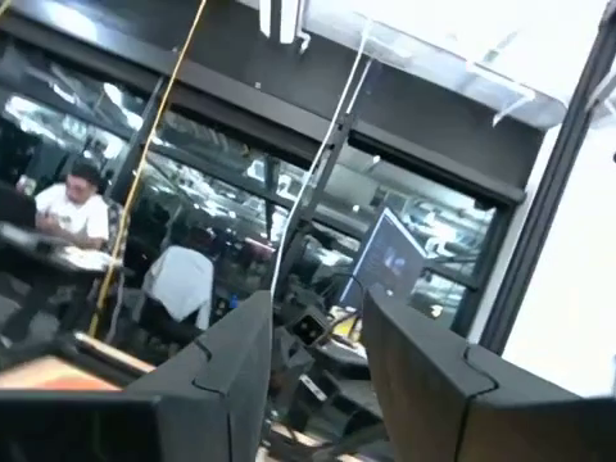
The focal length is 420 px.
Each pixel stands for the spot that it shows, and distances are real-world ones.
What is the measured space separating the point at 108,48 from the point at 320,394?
298.8cm

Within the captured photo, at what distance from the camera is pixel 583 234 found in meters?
2.169

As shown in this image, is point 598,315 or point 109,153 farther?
point 109,153

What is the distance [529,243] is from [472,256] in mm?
2511

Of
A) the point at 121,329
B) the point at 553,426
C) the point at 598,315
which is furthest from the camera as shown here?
the point at 121,329

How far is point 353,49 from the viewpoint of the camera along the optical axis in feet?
9.862

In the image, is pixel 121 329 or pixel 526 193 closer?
pixel 121 329

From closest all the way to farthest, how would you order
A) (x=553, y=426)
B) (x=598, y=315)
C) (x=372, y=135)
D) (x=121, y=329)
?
(x=553, y=426) < (x=598, y=315) < (x=121, y=329) < (x=372, y=135)

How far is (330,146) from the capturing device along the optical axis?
2980 millimetres

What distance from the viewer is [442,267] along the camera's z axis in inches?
120.21

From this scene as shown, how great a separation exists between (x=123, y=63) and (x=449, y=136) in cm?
234.7

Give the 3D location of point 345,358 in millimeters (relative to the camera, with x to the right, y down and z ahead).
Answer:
(116, 402, 1315)

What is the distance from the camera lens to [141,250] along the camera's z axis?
2.878 meters

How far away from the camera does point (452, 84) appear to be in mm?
2935

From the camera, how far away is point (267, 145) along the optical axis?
2987mm

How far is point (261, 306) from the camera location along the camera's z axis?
0.094 metres

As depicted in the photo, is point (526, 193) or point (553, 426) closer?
point (553, 426)

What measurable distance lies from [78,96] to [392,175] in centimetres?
229.6

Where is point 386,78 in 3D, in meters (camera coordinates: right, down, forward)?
(0.551, -1.075, 2.996)

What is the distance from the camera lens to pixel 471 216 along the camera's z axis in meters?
3.092

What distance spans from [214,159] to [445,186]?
167.9cm

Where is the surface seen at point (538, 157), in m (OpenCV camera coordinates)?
(1.624, -0.522, 3.071)

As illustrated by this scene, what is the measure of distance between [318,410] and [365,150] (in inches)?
101.43
